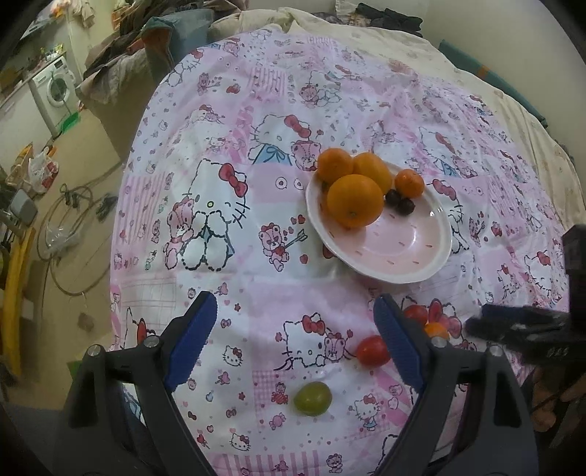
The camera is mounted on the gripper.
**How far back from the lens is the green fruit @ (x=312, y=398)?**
~0.147 m

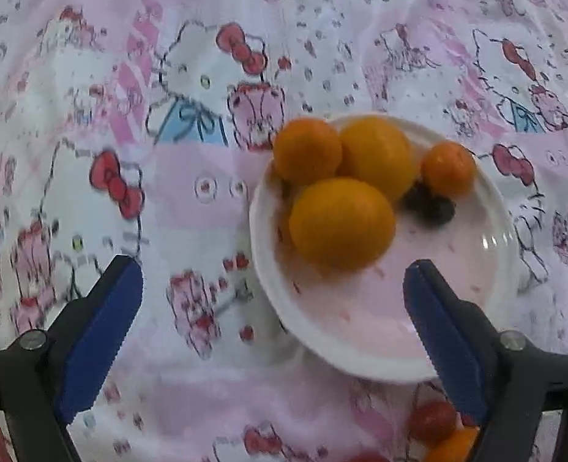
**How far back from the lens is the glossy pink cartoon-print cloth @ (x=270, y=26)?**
~0.305 m

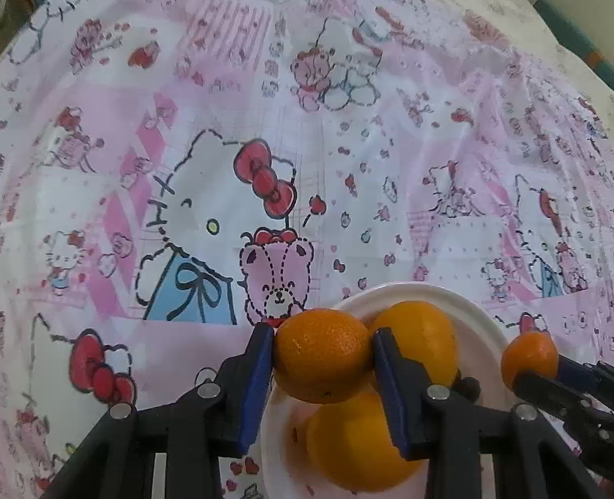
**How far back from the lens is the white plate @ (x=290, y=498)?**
~0.121 m

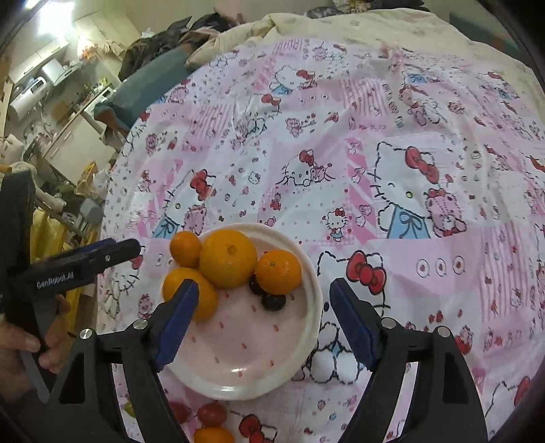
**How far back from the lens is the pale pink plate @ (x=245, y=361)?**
~0.186 m

